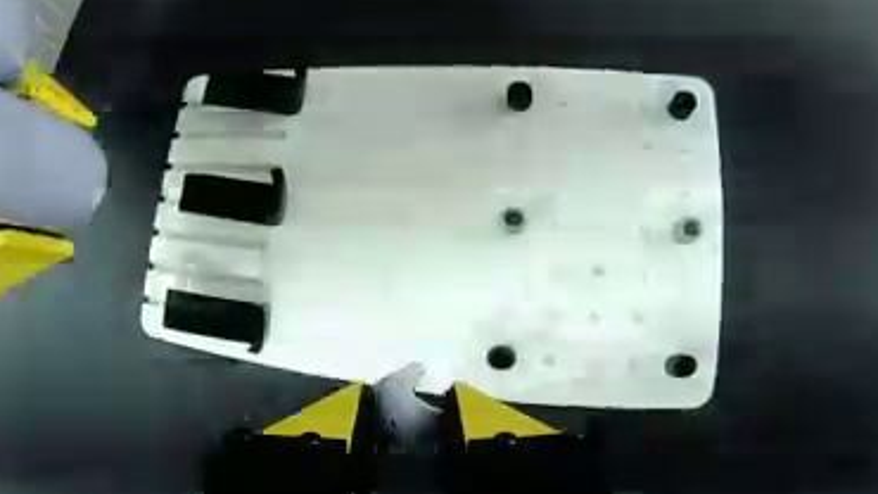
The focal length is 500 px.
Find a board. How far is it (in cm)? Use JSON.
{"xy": [406, 226], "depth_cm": 23.3}
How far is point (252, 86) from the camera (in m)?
0.242
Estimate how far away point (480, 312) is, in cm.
21.8
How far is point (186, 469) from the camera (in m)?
0.234
